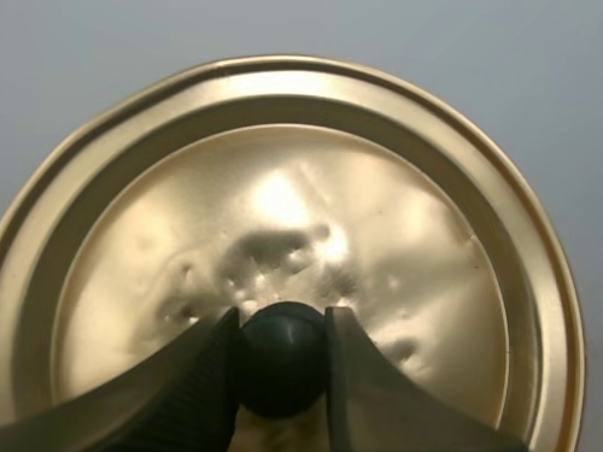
What's the depth to the spot at (567, 207) (centimeters)? Return JSON.
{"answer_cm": 32.7}
If I'm looking through this camera, how far away is the spot at (533, 140) (centimeters)? Return JSON.
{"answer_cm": 30.0}
What's the z-distance of the spot at (39, 63) from the camera (centimeters)? Return JSON.
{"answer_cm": 25.9}
how far between the spot at (39, 63) and the spot at (567, 207)
[centimeters] Return JSON.
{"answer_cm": 35.1}
What is the distance between the camera and the spot at (416, 28) (centimeters)? Return JSON.
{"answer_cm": 26.4}
What distance is the spot at (16, 133) from the camera at (centimeters)? Return JSON.
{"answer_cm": 26.2}
